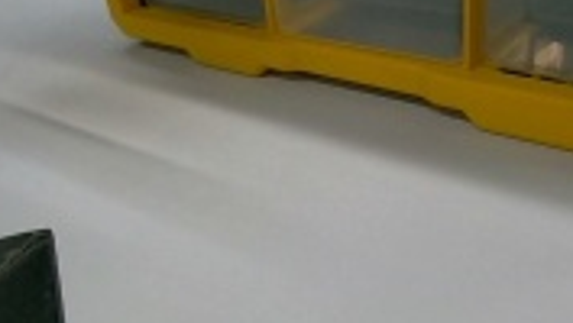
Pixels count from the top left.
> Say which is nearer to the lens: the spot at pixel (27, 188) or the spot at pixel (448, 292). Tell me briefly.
The spot at pixel (448, 292) is closest.
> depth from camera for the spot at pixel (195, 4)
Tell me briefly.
Roughly 440 mm from the viewpoint.
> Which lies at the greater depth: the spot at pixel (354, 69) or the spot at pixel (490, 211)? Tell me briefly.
I think the spot at pixel (354, 69).
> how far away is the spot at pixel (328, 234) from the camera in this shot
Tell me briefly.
It's 270 mm away.
